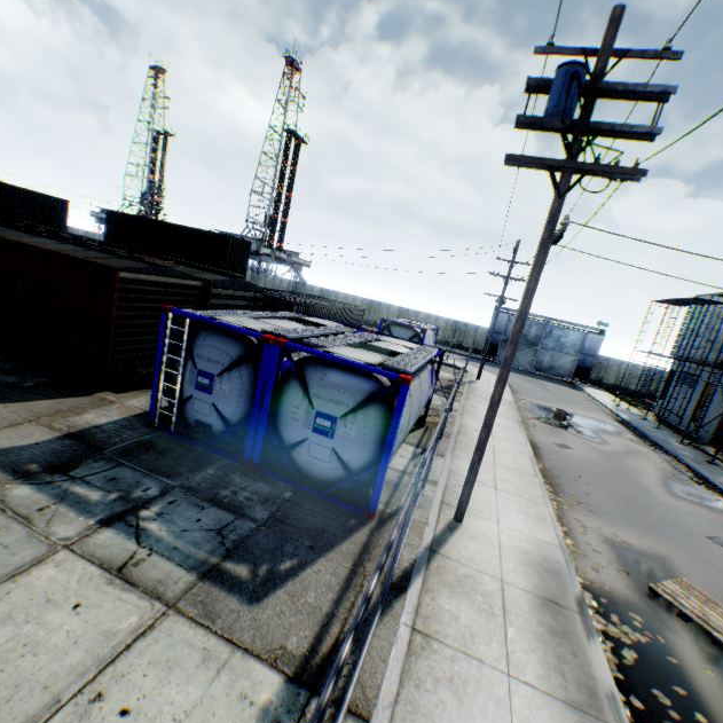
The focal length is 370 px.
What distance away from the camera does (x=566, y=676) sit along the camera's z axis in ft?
16.4

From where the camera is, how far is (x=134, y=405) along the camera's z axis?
10044 millimetres

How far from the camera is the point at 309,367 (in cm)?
772

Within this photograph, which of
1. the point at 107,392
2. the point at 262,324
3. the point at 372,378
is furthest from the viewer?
the point at 107,392

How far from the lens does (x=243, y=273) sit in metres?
29.3

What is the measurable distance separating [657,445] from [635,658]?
1839 cm

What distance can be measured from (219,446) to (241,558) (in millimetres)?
3505

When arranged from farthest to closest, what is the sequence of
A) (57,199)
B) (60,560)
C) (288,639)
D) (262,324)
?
(57,199) > (262,324) > (60,560) > (288,639)

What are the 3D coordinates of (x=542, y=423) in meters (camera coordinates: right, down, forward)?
(9.58, 3.30, 19.33)

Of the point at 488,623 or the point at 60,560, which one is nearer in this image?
the point at 60,560

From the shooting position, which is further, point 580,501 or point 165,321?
point 580,501

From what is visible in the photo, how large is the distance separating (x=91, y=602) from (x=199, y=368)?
4.80 metres

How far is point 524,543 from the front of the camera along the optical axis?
7.83 metres

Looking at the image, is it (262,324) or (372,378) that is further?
(262,324)

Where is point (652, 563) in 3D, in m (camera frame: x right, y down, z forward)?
(6.87, 4.77, 8.61)

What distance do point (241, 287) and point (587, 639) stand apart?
1417 cm

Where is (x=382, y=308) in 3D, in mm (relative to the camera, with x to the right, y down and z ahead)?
(2650, -6646, 46726)

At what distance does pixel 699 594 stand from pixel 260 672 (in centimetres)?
893

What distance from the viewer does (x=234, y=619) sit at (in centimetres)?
472

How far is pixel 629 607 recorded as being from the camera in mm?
6917

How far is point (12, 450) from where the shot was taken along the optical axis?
22.9 feet

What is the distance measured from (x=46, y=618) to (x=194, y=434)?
5.12 metres

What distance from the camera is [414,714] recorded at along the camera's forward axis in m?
4.10
